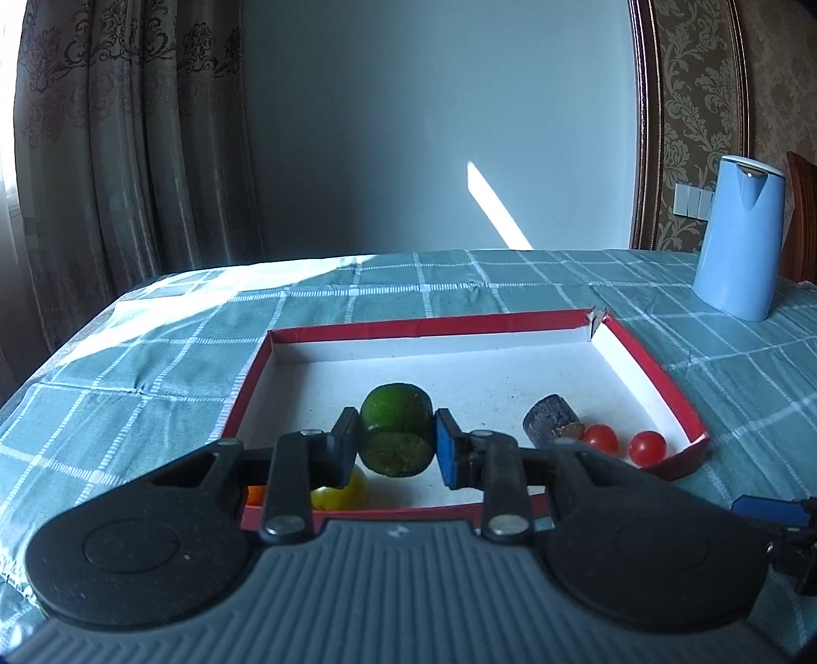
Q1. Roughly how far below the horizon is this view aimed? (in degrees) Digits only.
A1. 29

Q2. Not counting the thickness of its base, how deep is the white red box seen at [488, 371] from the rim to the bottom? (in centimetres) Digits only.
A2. 3

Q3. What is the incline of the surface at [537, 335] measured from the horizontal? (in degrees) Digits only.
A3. 72

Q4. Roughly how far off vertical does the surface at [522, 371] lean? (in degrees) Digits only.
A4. 87

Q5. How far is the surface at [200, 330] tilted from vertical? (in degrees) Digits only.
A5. 90

